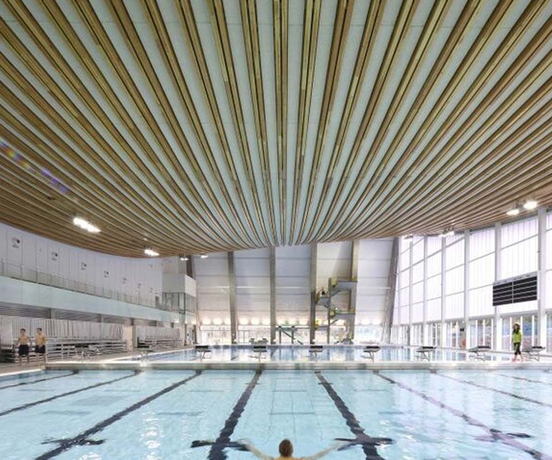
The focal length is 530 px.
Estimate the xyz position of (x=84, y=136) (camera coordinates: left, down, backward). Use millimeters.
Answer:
(2795, -1366, -7876)

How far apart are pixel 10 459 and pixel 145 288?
23.4 metres

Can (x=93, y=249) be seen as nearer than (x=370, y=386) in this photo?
No

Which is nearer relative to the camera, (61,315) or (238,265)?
(61,315)

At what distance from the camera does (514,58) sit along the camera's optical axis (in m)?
5.66

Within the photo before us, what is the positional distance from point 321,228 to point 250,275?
1696 centimetres

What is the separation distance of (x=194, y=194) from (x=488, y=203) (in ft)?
26.9

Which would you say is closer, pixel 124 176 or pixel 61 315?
pixel 124 176

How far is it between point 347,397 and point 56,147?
20.6 ft

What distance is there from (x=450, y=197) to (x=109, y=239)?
11.6 meters

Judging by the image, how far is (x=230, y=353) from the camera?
24.1 m

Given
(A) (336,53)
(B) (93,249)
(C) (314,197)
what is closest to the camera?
(A) (336,53)

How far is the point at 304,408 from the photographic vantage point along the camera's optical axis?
8.21 metres

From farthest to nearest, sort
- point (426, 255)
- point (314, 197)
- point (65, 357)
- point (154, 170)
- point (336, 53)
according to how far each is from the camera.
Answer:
point (426, 255)
point (65, 357)
point (314, 197)
point (154, 170)
point (336, 53)

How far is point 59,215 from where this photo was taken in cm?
1375

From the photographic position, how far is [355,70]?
19.4 feet

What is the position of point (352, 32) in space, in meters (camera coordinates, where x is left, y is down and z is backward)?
(-0.74, -1.91, -5.10)

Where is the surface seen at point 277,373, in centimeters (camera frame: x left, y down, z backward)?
(-5, 348, -1293)

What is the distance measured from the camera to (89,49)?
5.37 m

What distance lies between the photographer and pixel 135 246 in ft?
67.7

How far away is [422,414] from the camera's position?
7526 mm

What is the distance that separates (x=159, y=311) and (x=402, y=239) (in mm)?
15369

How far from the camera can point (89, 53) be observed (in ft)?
17.8
